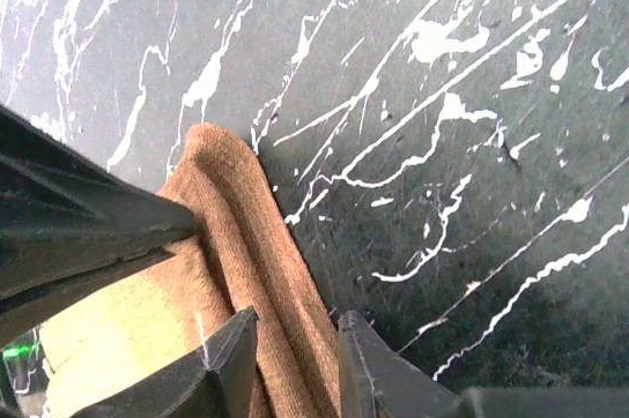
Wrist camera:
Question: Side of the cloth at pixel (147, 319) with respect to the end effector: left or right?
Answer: left

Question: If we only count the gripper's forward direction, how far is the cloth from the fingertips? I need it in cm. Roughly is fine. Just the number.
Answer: 5

